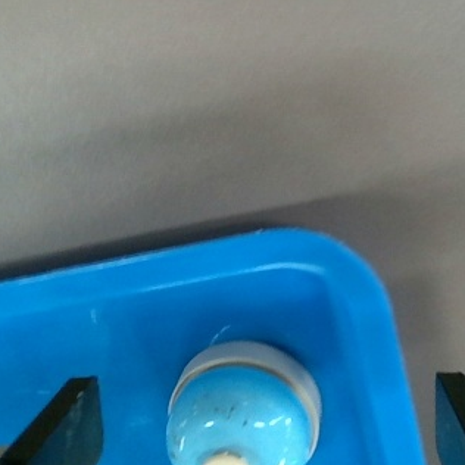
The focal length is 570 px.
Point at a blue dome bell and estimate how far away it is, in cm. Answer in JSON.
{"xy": [245, 423], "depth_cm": 21.1}
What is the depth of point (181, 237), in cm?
23.5
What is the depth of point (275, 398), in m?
0.22
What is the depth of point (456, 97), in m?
0.21
